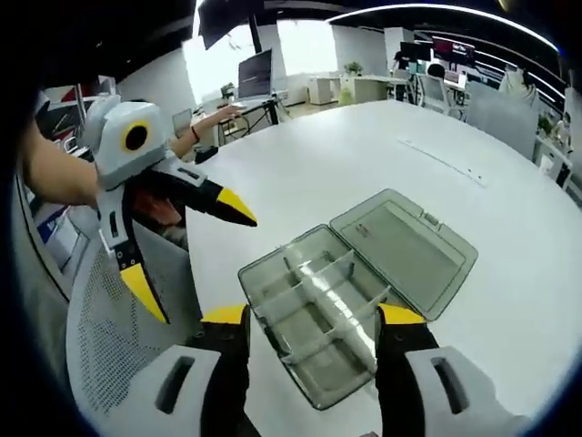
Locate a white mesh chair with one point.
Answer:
(109,355)

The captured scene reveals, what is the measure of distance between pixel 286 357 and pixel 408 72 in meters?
4.481

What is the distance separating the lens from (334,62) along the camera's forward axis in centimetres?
366.2

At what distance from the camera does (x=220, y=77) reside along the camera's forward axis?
9.257 feet

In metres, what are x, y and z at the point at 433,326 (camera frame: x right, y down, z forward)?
(0.140, 0.115, 0.153)

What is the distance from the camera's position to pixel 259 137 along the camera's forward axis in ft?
2.085

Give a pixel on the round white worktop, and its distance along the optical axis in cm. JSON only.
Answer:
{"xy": [382, 155], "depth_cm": 41.6}

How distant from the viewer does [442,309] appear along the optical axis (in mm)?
132

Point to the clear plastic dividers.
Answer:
(318,291)

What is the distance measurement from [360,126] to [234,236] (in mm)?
546

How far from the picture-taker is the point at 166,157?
0.507 feet

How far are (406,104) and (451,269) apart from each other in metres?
1.098

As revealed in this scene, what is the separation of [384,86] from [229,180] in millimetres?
4189

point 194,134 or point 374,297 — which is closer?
point 374,297

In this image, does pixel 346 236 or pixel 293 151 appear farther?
pixel 293 151

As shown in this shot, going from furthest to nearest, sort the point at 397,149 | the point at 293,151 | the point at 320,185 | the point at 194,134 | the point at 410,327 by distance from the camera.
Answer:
1. the point at 194,134
2. the point at 293,151
3. the point at 397,149
4. the point at 320,185
5. the point at 410,327

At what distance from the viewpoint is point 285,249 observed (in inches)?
8.29

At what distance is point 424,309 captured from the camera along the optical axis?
14.8cm

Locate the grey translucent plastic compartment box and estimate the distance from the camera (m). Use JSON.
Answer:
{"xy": [314, 314], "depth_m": 0.193}

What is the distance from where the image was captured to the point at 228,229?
0.314 metres

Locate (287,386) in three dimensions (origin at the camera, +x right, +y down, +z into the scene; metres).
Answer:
(-0.017, 0.165, 0.139)
